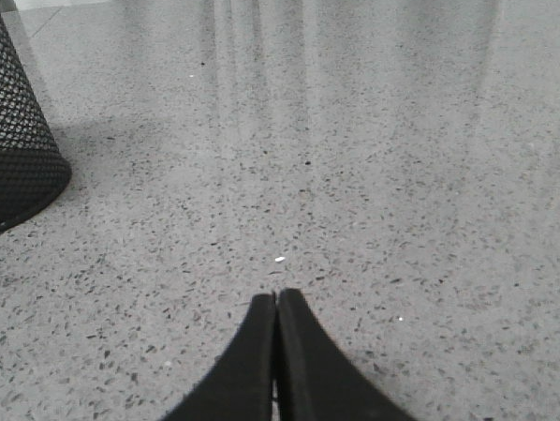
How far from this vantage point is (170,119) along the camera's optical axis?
299 mm

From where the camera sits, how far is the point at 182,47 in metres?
0.41

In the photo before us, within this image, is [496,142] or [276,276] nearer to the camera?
[276,276]

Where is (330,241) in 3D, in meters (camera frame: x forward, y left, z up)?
(0.197, -0.022, -0.013)

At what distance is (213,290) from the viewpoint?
0.594 feet

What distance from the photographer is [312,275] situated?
18.2 centimetres

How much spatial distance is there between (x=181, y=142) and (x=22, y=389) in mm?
159

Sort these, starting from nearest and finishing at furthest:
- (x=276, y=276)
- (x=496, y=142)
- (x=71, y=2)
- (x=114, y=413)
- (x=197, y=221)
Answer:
1. (x=114, y=413)
2. (x=276, y=276)
3. (x=197, y=221)
4. (x=496, y=142)
5. (x=71, y=2)

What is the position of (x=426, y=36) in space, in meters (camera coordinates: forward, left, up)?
(0.376, -0.120, 0.143)

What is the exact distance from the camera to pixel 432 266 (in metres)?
0.18

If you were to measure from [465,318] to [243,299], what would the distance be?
8.0cm

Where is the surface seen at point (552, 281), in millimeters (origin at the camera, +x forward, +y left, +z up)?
(170, -100, -26)

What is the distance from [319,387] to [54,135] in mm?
280

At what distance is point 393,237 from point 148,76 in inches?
10.00

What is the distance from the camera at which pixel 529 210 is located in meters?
0.20

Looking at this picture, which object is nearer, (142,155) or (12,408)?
(12,408)

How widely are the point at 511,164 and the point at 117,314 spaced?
0.19 m

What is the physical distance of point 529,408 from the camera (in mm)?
136

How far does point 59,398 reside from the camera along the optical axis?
0.492 feet

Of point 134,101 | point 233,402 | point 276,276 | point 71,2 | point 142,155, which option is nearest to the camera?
point 233,402

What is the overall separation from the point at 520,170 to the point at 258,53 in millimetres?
233

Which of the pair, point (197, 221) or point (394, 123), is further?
point (394, 123)

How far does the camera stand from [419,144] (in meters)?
0.25
